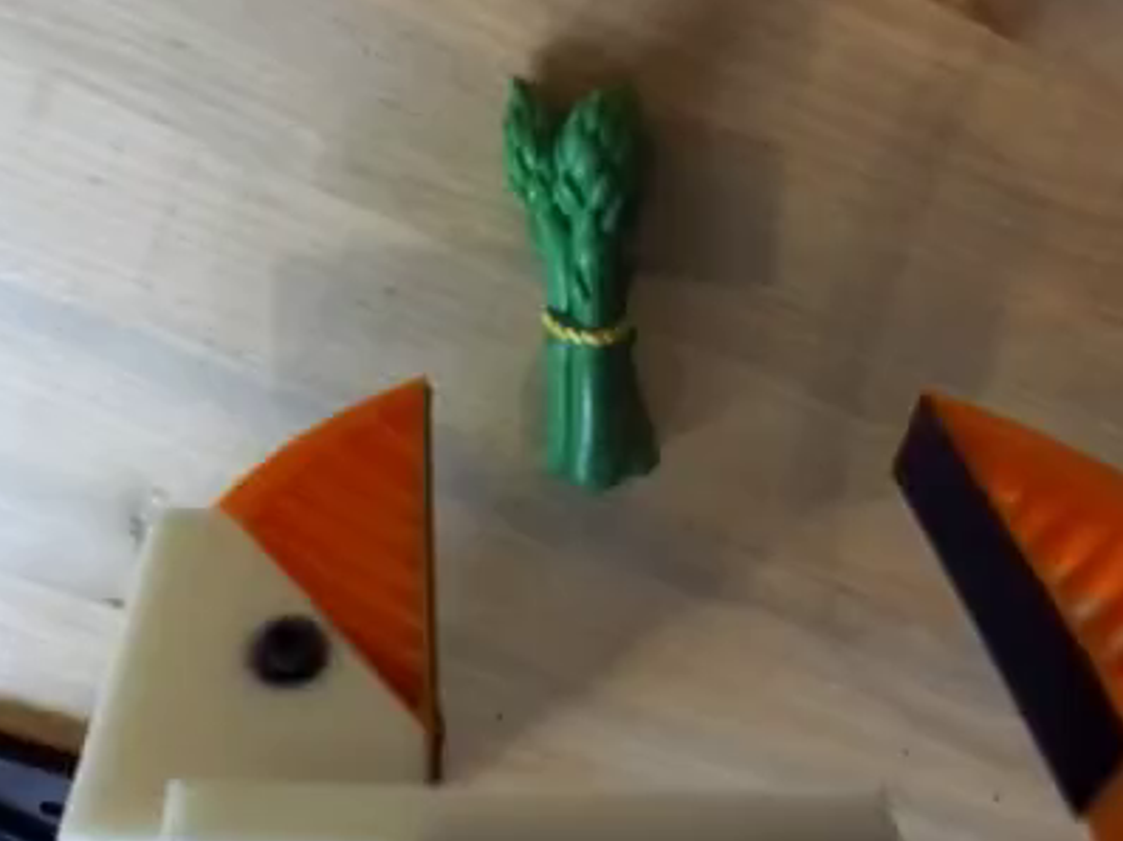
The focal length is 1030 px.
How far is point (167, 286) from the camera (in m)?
0.259
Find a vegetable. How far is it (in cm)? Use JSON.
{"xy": [579, 283], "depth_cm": 23.1}
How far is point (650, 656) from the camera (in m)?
0.292
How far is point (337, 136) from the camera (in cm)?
24.6
